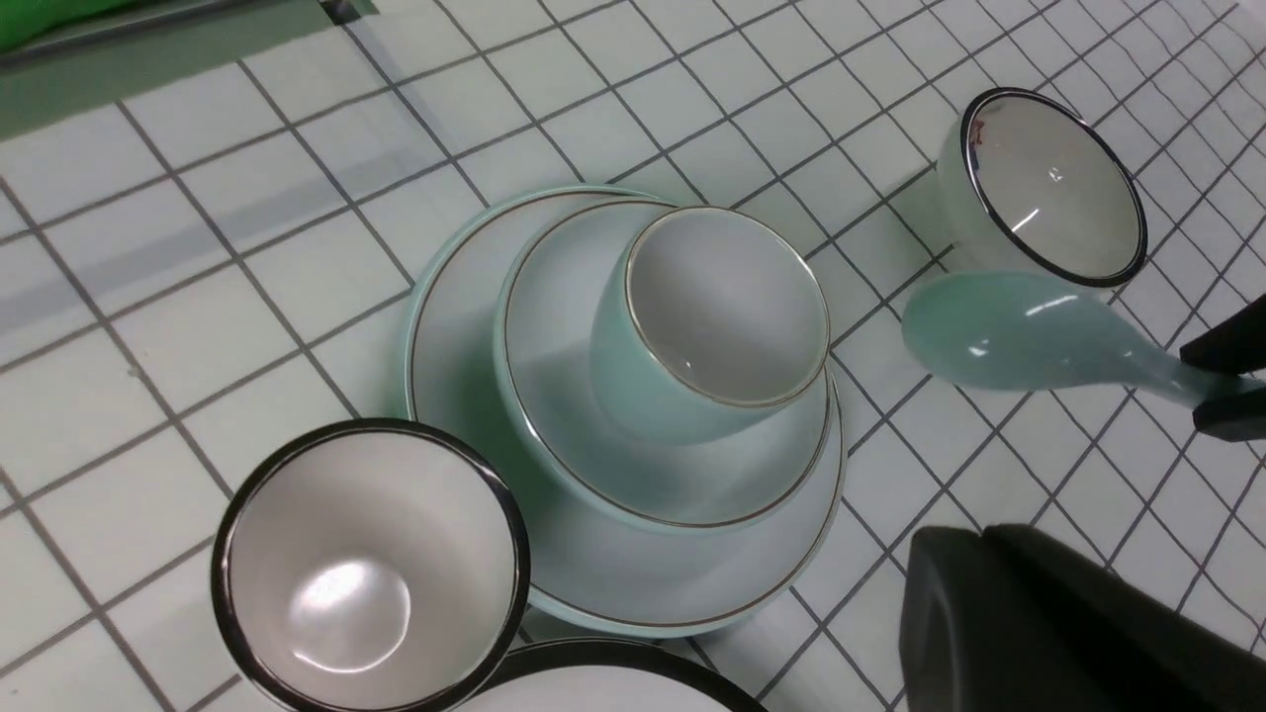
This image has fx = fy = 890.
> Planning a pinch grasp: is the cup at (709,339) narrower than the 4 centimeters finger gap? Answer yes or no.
no
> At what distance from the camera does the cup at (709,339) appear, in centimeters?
33 centimeters
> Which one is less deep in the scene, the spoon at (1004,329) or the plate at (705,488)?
the spoon
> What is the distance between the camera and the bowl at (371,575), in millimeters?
279 millimeters
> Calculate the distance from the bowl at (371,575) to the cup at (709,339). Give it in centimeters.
14 centimeters
